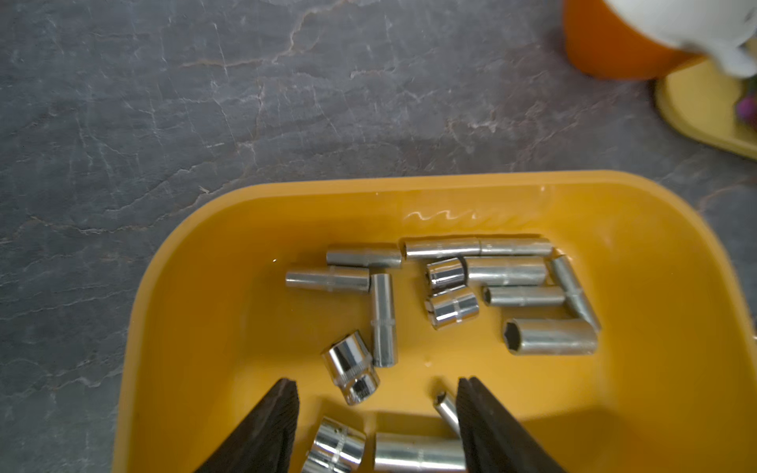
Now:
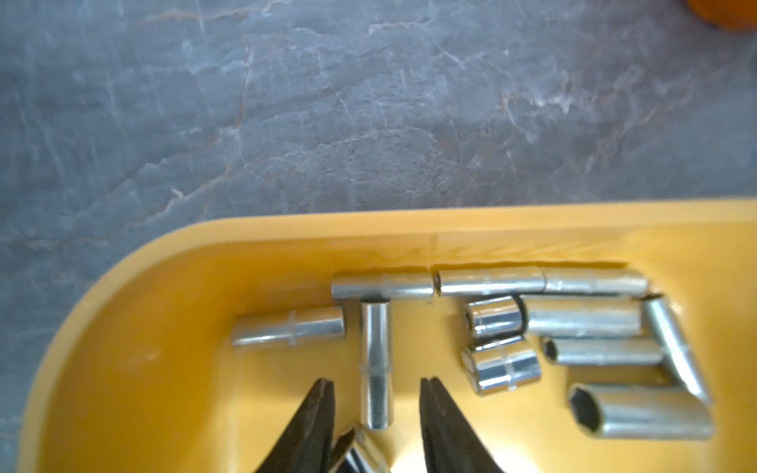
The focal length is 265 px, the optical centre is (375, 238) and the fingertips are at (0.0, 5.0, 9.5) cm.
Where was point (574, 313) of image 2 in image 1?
[500, 266]
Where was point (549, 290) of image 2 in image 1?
[484, 253]
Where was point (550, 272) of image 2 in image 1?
[484, 240]
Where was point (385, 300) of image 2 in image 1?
[367, 266]
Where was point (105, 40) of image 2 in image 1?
[150, 80]
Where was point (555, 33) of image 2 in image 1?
[483, 79]
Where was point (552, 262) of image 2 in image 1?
[486, 234]
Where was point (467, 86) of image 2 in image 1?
[423, 114]
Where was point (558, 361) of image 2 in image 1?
[492, 302]
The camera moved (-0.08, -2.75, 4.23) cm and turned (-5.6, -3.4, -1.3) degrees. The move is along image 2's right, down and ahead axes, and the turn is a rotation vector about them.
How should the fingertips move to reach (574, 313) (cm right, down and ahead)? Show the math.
Same point in image 1: (500, 266)
Lens distortion: small
With the camera's turn undone = (500, 266) rotated by (5.6, 3.4, 1.3) degrees = (519, 244)
Disparity in y = 244 − 313 = -69 px
Pixels from centre = 244 − 238 = 6 px
Depth = (focal length × move down − pixels from centre × move ahead) / disparity = (265 × (-2.75) − 6 × 4.23) / (-69) = (-728.75 − 25.38) / (-69) = -754.13 / (-69) = 10.9 cm
Right of the camera ≈ 8.2 cm
Down from the camera ≈ 2.9 cm
Offset = (right, down, depth) − fingertips = (8.2, 2.9, 10.9) − (0.0, 5.0, 9.5) = (8.2, -2.1, 1.4) cm
Between the fingers? no
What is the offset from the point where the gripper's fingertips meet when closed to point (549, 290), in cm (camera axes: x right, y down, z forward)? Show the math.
Same point in image 1: (484, 253)
Lens distortion: small
With the camera's turn undone = (484, 253) rotated by (5.6, 3.4, 1.3) degrees = (503, 230)
Disparity in y = 230 − 290 = -60 px
Pixels from centre = 230 − 238 = -8 px
Depth = (focal length × move down − pixels from centre × move ahead) / disparity = (265 × (-2.75) − (-8) × 4.23) / (-60) = (-728.75 − (-33.84)) / (-60) = -694.91 / (-60) = 11.6 cm
Right of the camera ≈ 7.6 cm
Down from the camera ≈ 2.1 cm
Offset = (right, down, depth) − fingertips = (7.6, 2.1, 11.6) − (0.0, 5.0, 9.5) = (7.6, -2.9, 2.1) cm
Between the fingers? no
